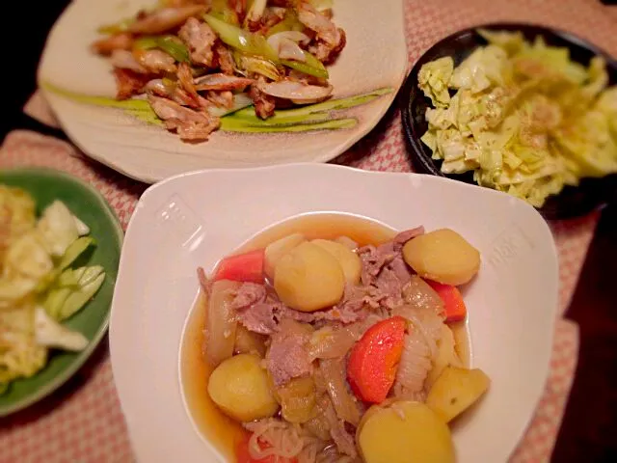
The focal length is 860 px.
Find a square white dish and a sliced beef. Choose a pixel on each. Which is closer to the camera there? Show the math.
Square white dish: at (295, 191), depth ≈ 47.8 cm
Sliced beef: at (288, 352), depth ≈ 42.8 cm
Depths: 42.8 < 47.8
Closer: sliced beef
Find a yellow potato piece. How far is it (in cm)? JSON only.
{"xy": [442, 257], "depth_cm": 44.1}
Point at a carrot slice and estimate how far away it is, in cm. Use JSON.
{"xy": [376, 360], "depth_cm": 41.7}
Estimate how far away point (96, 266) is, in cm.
45.1
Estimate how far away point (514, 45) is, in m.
0.416
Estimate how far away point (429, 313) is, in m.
0.438
